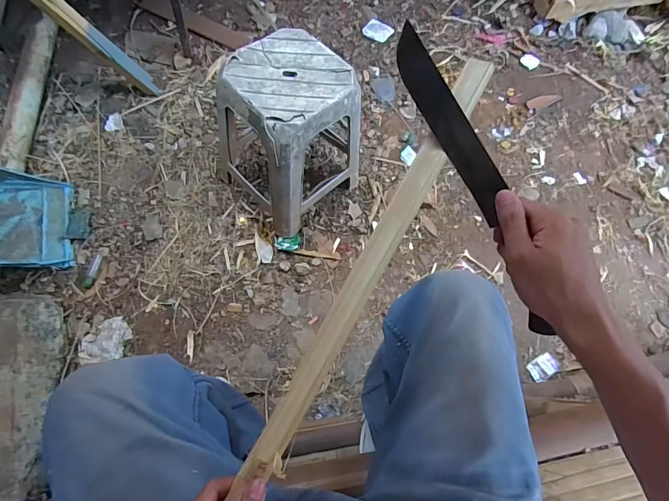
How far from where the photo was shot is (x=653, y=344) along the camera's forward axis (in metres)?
1.231

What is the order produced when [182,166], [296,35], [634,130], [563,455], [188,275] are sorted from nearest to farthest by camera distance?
[563,455], [296,35], [188,275], [182,166], [634,130]

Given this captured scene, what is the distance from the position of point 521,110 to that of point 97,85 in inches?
64.73

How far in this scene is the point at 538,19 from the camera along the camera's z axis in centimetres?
171.7

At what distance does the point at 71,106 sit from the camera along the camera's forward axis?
1411mm

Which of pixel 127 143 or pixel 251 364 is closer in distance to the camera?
pixel 251 364

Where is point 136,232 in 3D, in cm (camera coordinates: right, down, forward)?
(-64.1, -5.7, 124.9)

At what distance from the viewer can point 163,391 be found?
45.5 cm

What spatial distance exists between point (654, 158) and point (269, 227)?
1476 millimetres

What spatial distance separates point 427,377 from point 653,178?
1.529 m

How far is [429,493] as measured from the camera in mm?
381

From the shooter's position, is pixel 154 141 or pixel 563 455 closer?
pixel 563 455

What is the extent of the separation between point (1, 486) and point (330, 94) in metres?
1.194

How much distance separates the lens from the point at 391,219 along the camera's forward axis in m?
0.340

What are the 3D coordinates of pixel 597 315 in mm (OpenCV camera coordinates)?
(199, 49, 293)

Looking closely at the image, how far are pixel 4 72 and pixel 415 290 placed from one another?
168.7cm

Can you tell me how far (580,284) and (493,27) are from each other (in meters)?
1.826

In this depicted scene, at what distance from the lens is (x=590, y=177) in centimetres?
146.0

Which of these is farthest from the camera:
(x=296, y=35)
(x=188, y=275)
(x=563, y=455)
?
(x=188, y=275)

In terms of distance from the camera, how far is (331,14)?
1.682m

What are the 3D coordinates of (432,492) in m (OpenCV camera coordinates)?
(0.096, 0.239, 0.381)

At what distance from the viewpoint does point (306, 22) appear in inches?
65.27
